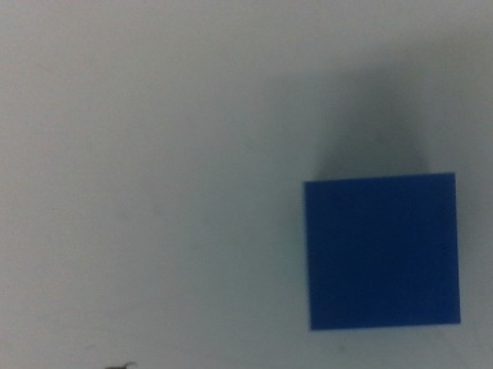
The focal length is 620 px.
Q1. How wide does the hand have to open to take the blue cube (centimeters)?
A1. 4.9 cm

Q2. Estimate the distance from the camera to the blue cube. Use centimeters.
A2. 20.5 cm

